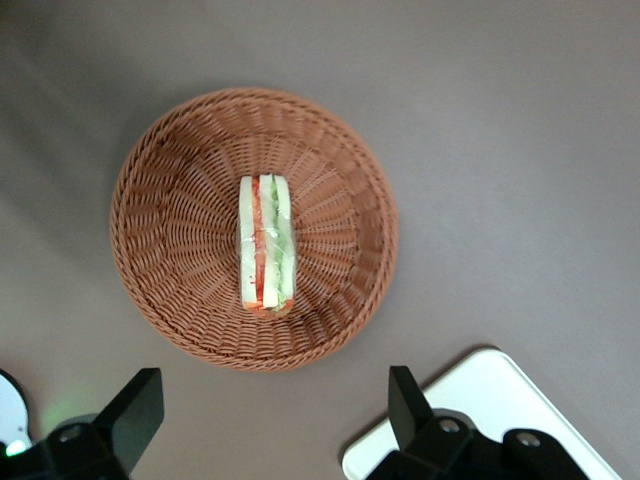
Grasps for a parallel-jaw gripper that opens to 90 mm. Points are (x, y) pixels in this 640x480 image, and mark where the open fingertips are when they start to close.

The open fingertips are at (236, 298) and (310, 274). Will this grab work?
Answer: Yes

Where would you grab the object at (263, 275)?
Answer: [[235, 275], [302, 267]]

